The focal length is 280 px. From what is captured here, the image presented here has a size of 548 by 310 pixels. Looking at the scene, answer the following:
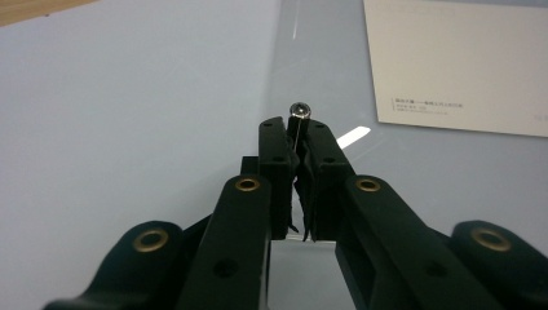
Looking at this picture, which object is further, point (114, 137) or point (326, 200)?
point (114, 137)

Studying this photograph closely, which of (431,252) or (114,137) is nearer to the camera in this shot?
(431,252)

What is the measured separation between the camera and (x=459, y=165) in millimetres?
150

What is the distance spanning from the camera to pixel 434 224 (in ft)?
0.434

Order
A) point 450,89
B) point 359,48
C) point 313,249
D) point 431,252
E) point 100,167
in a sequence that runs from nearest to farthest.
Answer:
point 431,252 → point 313,249 → point 100,167 → point 450,89 → point 359,48

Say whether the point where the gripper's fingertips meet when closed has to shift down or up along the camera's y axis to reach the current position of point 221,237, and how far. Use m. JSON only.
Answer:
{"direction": "down", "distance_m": 0.022}

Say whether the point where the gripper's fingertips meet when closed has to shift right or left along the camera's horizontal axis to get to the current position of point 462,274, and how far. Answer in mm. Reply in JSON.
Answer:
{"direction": "right", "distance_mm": 30}

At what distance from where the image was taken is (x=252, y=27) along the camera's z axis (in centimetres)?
21.6

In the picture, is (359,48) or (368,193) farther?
(359,48)

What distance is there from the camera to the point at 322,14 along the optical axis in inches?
8.86

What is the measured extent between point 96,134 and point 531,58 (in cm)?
29.1

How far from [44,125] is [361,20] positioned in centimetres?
23.1

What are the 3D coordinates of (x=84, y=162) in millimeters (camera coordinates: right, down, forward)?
(-102, 4, 150)

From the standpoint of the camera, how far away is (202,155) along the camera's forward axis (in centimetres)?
15.3

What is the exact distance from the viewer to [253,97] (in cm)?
17.6

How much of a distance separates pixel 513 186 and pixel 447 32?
130mm

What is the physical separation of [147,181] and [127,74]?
0.285 ft

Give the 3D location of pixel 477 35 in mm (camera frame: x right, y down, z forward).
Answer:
(154, -91, 211)

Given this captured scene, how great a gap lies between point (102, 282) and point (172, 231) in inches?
0.63

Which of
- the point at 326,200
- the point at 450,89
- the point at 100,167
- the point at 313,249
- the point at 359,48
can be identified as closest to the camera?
the point at 326,200

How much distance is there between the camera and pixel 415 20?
0.726ft

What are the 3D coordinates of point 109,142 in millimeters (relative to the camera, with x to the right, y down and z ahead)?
(-93, -7, 157)

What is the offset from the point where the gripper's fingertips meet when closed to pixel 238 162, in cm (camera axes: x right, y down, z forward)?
(-2.4, 0.8, 4.3)

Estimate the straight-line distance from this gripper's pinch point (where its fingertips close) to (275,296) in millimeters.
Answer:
64

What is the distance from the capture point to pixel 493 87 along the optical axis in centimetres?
18.0

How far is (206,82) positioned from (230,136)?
48 mm

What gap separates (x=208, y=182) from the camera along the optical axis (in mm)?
144
